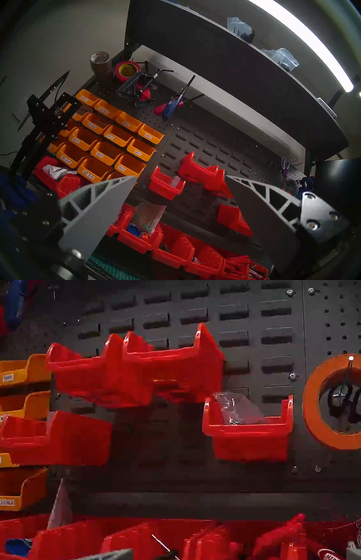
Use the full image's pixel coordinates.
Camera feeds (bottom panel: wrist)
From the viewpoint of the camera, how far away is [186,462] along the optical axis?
53.6cm

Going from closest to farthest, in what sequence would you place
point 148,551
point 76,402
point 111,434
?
1. point 148,551
2. point 111,434
3. point 76,402

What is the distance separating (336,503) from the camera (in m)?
0.44

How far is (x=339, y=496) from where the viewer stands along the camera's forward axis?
17.36 inches

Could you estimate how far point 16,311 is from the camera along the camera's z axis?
23.46 inches

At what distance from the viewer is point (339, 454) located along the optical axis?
450 millimetres

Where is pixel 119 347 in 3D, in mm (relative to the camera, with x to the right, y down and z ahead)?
(-84, -97, 444)

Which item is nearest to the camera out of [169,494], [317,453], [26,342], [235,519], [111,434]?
[317,453]

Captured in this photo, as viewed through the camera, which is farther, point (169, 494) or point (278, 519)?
point (169, 494)

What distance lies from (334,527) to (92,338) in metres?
0.56

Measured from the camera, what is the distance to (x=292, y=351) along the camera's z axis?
50.8 centimetres

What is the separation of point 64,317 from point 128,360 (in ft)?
1.16

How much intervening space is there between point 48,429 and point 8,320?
277mm

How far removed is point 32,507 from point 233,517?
0.38 m

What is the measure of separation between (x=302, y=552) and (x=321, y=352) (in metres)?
0.34

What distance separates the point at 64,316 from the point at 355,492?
65.7cm

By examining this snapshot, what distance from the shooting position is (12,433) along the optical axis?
0.49m

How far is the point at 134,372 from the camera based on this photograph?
0.43 m

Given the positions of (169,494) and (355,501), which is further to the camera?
(169,494)

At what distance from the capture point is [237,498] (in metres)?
0.50

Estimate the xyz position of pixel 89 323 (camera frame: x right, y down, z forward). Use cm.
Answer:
(-18.2, -19.3, 66.3)

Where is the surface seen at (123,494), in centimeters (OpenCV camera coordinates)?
(-10.7, 13.0, 57.0)

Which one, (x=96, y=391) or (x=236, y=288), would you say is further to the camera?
(x=236, y=288)
